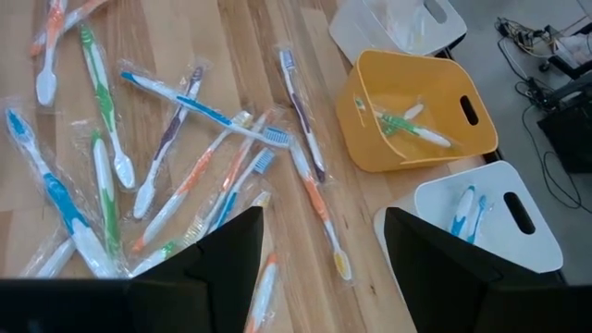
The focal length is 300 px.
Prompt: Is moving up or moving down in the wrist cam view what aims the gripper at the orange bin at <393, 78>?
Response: Head up to aim at the orange bin.

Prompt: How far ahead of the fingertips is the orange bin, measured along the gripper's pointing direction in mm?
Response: 345 mm ahead.

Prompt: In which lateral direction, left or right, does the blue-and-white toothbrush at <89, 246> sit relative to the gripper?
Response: Going by the photo, left.

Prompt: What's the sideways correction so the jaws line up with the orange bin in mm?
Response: For the orange bin: 126 mm to the right.

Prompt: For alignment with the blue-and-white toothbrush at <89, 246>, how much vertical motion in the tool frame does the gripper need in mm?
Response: You need 81 mm down.

